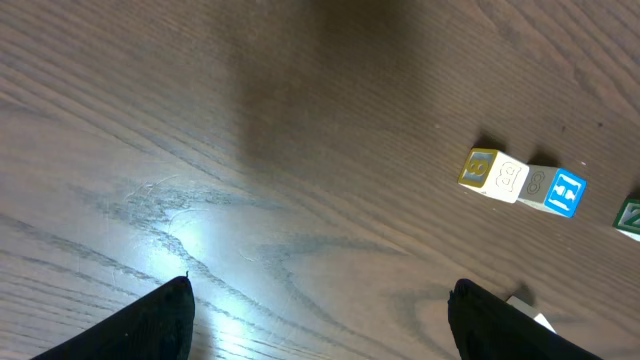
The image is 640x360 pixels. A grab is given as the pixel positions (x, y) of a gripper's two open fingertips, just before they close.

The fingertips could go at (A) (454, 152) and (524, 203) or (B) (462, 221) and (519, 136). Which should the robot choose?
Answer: B

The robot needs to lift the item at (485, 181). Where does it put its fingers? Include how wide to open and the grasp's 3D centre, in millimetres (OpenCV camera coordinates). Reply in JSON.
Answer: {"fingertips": [[466, 220], [506, 128]], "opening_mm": 77, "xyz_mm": [126, -5, 249]}

